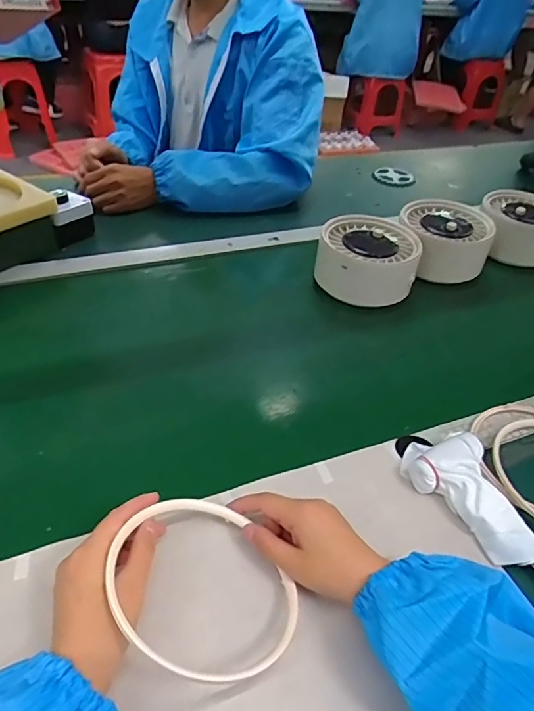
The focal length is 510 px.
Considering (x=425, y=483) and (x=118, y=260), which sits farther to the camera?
(x=118, y=260)

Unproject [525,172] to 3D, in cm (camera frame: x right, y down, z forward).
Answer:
(59.6, -42.2, 117.2)

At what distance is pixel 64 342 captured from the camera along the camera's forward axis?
2.660 ft

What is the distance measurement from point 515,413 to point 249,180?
1.800ft

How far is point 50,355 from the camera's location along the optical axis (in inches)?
31.54

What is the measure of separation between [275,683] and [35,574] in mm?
193

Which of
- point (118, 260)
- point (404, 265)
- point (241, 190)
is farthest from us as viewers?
point (241, 190)

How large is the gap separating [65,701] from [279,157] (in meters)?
0.807

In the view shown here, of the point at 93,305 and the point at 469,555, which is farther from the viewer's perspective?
the point at 93,305

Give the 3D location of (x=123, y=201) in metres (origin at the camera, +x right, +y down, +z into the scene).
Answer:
(-0.238, -0.256, 0.843)

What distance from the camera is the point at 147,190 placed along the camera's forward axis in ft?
2.763

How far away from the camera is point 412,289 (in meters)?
0.732

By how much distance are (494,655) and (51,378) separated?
28.18 inches

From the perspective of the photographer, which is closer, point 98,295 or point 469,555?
point 469,555

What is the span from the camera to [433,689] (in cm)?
30.0

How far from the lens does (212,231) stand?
3.030 feet

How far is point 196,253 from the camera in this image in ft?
2.597

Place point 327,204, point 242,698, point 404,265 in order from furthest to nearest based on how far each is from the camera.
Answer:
point 327,204, point 404,265, point 242,698

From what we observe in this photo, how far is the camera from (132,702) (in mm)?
332

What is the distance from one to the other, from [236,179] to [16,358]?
17.65 inches

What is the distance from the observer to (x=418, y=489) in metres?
0.467

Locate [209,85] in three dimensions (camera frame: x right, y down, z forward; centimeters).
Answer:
(-10.9, -51.2, 96.4)

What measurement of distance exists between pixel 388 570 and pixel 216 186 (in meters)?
0.680
